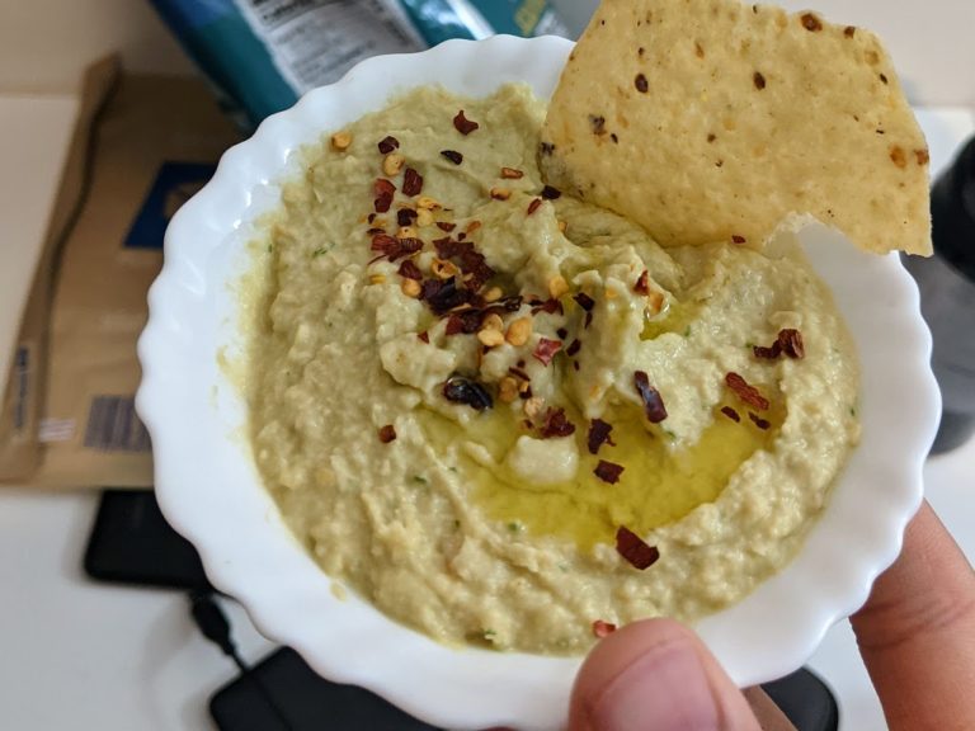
The width of the green hummus at (532,390) is 3.5 in.
The distance from the camera to the green hummus at (532,390) is 8.6 in.
